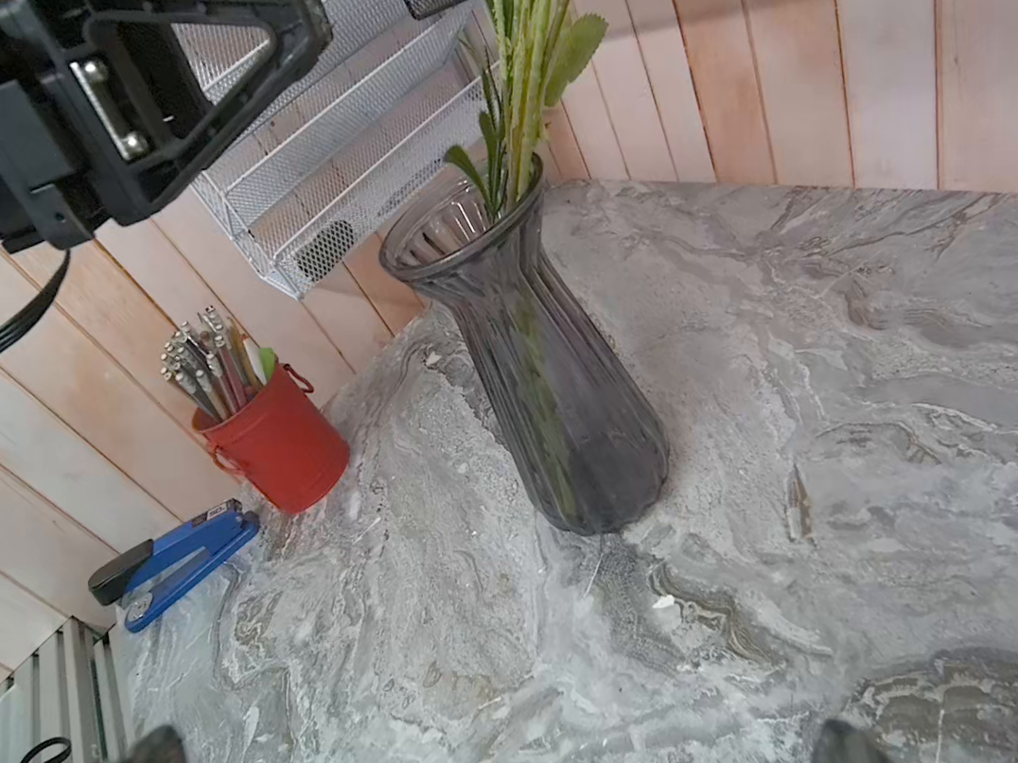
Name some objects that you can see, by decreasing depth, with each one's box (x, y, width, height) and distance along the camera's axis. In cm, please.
- blue stapler: [88, 499, 172, 133]; 59.5 cm
- red bucket: [194, 364, 156, 149]; 57.5 cm
- gray glass vase: [381, 179, 288, 355]; 37.6 cm

